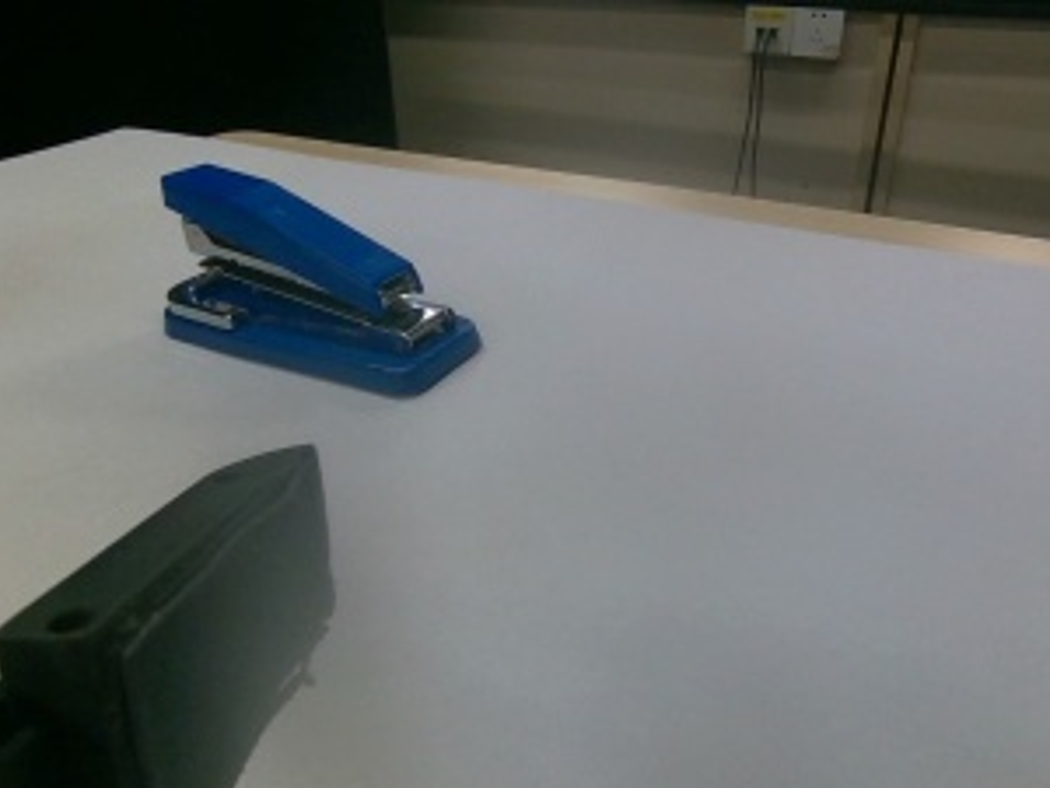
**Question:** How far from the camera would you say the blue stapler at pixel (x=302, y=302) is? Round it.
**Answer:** 29 cm.

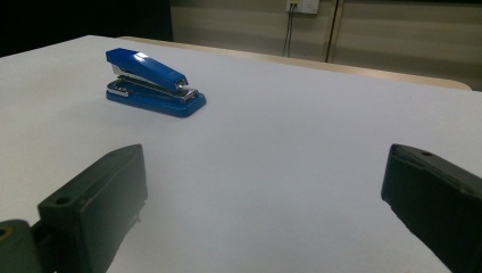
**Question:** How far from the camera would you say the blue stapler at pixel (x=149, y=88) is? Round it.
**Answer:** 30 cm.

